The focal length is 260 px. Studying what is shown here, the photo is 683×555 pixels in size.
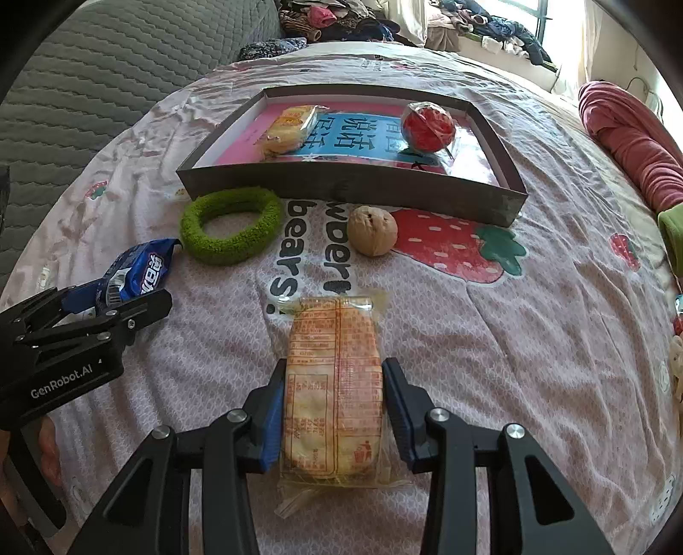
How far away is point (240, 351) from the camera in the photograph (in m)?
0.131

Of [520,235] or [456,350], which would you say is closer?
[456,350]

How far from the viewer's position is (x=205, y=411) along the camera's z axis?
112 millimetres

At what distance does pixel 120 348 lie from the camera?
0.289 feet

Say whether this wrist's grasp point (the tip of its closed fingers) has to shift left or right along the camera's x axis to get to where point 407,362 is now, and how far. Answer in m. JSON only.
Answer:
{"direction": "right", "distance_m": 0.033}

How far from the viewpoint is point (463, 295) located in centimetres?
14.2

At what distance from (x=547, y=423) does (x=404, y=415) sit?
99 millimetres

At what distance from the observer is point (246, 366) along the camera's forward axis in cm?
12.6

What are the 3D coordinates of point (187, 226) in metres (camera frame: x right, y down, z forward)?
(-0.110, -0.052, 0.161)

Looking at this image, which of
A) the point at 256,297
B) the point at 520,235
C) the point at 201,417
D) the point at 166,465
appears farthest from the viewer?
the point at 520,235

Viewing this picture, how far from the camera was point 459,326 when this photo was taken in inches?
5.19

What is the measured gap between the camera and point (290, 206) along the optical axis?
7.64 inches

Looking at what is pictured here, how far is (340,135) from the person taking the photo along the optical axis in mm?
241

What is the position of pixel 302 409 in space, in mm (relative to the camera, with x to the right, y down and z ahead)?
(-14, 41, 90)

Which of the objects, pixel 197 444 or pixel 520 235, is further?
pixel 520 235

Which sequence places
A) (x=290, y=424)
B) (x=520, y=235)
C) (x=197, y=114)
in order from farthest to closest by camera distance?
(x=197, y=114), (x=520, y=235), (x=290, y=424)

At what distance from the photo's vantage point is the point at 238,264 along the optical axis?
0.165 meters

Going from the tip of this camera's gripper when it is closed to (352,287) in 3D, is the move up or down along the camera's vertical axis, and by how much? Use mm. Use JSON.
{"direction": "up", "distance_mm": 43}

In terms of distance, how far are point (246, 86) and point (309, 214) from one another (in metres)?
0.440

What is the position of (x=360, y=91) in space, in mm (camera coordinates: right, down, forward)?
(30, -289, 280)

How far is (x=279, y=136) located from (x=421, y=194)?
14.1 cm

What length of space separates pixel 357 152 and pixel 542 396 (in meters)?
0.246

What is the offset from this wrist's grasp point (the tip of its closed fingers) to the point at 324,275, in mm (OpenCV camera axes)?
(-10, -50, 26)

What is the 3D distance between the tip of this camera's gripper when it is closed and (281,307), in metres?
0.049

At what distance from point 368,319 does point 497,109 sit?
44.0cm

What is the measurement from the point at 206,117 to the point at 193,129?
0.135ft

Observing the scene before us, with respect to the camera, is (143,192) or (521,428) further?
(143,192)
